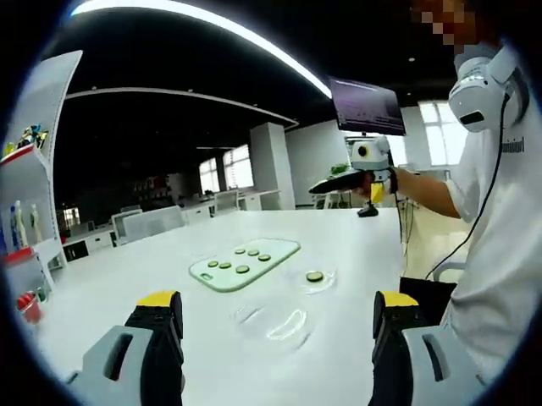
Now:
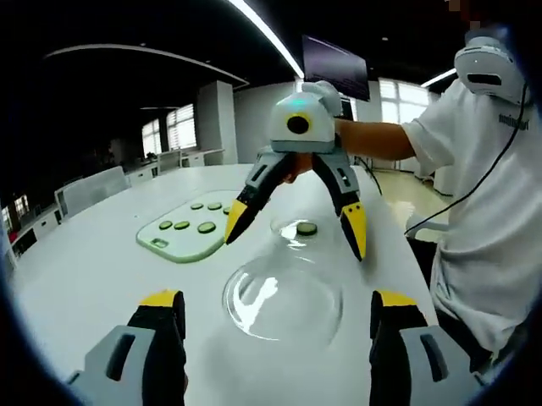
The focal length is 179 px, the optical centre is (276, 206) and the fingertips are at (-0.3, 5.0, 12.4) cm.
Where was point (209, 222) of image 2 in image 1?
[245, 265]
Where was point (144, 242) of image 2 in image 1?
[194, 274]
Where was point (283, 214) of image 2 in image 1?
[303, 264]
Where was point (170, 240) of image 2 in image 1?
[214, 275]
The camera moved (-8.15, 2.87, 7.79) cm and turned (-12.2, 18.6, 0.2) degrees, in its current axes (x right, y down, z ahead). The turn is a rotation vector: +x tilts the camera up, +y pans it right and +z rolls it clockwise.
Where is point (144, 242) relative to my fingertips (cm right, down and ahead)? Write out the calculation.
Same point in image 1: (194, 274)
Lens distortion: too large to triangulate
Depth by eye ≈ 24.6 cm
Right of the camera ≈ -23.0 cm
Down from the camera ≈ 6.3 cm
Offset = (right, down, depth) − fingertips = (-23.0, 6.3, 24.6) − (-0.3, 5.0, 12.4) = (-22.7, 1.3, 12.2) cm
Would closing now pinch that exact spot? no
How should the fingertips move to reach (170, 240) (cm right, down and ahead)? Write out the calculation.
Same point in image 1: (214, 275)
Lens distortion: too large to triangulate
Depth by eye ≈ 25.3 cm
Right of the camera ≈ -17.3 cm
Down from the camera ≈ 5.6 cm
Offset = (right, down, depth) − fingertips = (-17.3, 5.6, 25.3) − (-0.3, 5.0, 12.4) = (-17.0, 0.6, 12.9) cm
Would closing now pinch that exact spot? no
